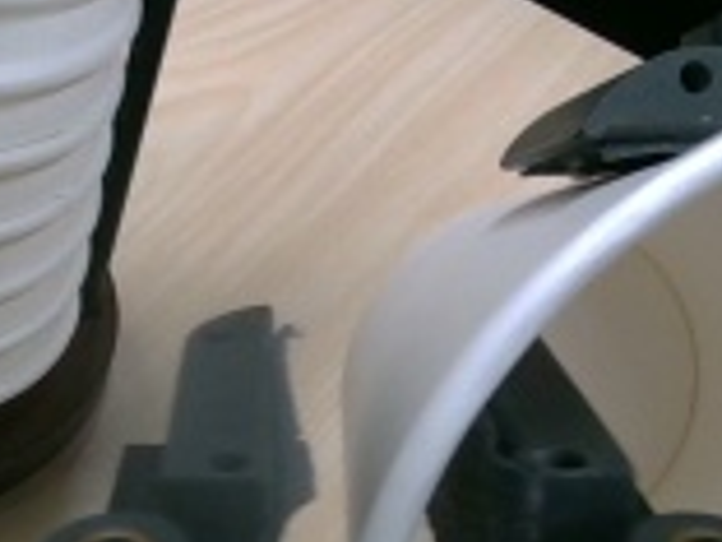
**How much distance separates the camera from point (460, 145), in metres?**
0.35 m

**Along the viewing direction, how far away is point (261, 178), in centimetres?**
30 cm

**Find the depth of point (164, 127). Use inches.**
12 in

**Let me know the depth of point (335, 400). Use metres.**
0.24 m

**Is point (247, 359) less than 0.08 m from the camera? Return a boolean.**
false

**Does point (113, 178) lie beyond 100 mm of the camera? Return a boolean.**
true

